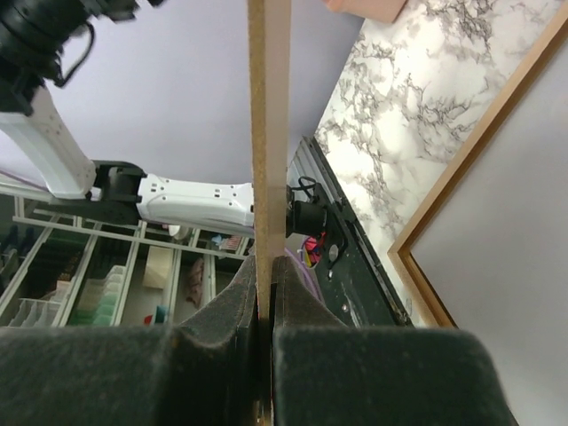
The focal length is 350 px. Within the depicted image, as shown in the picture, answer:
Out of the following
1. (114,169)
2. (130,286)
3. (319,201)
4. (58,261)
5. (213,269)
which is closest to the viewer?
(114,169)

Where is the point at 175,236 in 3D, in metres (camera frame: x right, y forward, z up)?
(-0.908, 2.845, -0.177)

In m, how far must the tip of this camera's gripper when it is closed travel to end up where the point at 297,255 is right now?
0.621

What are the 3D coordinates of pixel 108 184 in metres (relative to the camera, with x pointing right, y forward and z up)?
(-0.284, 0.553, 0.049)

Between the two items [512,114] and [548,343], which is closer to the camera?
[548,343]

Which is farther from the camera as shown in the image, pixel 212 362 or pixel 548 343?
pixel 548 343

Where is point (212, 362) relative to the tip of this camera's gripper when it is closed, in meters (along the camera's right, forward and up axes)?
(-0.004, -0.103, 0.000)

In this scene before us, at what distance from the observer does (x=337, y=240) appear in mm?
608

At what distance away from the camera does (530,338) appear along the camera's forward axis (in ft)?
0.932

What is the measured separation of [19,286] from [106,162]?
7.055ft

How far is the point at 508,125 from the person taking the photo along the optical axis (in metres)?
0.339

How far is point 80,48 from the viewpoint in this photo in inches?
26.96

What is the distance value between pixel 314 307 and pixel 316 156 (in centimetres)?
71.4

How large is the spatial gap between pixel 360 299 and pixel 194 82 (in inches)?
22.73

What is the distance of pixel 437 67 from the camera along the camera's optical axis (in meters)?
0.456

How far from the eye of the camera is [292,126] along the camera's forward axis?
0.864 m

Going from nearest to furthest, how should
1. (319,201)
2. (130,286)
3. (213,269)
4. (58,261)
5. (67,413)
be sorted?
1. (67,413)
2. (319,201)
3. (58,261)
4. (130,286)
5. (213,269)

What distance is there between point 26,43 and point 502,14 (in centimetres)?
48.6

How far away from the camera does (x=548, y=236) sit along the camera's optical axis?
0.286 meters

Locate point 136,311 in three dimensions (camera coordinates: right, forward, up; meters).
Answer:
(-1.131, 2.609, -0.724)

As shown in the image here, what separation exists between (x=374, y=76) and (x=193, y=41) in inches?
15.01

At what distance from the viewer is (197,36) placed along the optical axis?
0.711m

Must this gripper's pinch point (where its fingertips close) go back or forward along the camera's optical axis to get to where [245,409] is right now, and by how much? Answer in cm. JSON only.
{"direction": "back", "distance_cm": 8.1}

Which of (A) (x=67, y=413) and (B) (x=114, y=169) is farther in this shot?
(B) (x=114, y=169)

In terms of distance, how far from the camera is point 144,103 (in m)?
0.775

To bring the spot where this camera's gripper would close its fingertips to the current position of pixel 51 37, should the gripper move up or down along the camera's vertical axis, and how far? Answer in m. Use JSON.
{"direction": "up", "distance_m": 0.188}
